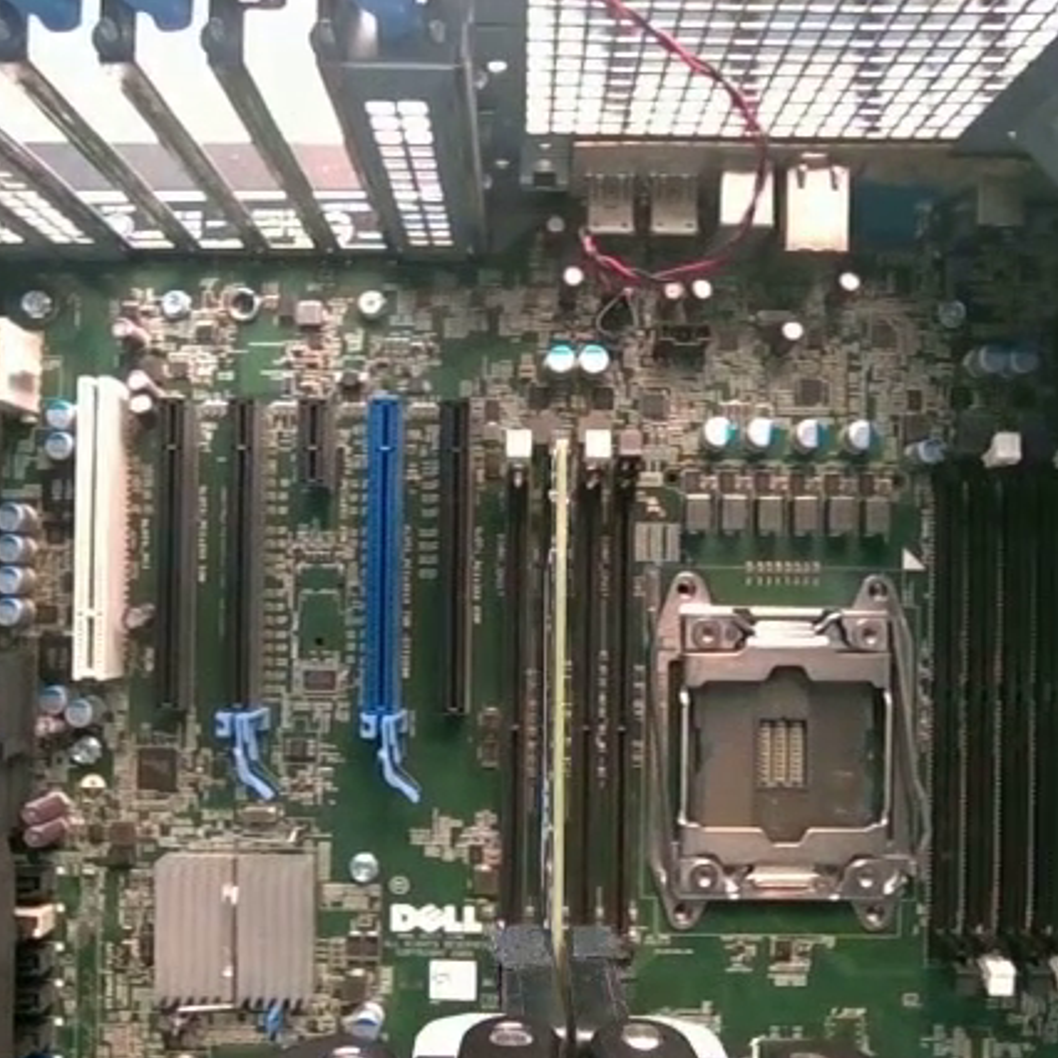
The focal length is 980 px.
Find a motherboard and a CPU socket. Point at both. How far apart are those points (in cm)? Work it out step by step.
Motherboard: pixel (465, 604), depth: about 28.3 cm
CPU socket: pixel (786, 781), depth: about 28.3 cm
Gap in the image plane: about 10.6 cm
Depth gap = 28.3 - 28.3 = 0.0 cm
Total distance = sqrt(gap in the image plane^2 + depth gap^2) = sqrt(10.6^2 + 0.0^2) = 10.6 cm
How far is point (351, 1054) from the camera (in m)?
0.089
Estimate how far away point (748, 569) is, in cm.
28.5
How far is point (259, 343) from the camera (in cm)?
28.9
